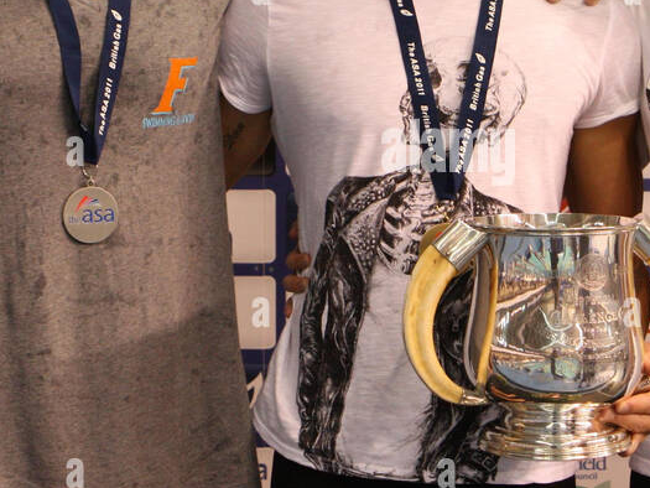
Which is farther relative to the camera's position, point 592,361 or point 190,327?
point 190,327

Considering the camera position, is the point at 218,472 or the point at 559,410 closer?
the point at 559,410

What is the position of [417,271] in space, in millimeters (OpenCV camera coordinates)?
(125, 37, 1536)

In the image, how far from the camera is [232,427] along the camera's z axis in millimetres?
1948

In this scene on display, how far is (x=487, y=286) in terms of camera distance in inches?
63.3

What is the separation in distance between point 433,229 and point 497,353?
19cm

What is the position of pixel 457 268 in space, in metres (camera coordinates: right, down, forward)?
(0.18, 0.03, 1.55)

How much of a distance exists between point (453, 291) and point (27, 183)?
26.2 inches

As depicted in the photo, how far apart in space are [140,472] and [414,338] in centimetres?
57

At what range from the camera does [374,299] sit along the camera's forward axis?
5.85 ft

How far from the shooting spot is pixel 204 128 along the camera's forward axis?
1.88 m

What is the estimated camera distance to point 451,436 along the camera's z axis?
1.77 m

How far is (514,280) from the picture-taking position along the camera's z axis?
1.57 meters

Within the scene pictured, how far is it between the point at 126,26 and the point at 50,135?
0.67ft

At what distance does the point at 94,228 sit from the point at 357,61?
476 millimetres

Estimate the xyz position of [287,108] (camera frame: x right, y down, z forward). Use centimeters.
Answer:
(-6, -22, 185)

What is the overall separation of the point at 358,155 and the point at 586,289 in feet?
1.38

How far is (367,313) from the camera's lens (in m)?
1.79

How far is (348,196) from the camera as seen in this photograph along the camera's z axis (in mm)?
1781

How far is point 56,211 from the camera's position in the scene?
1.80 meters
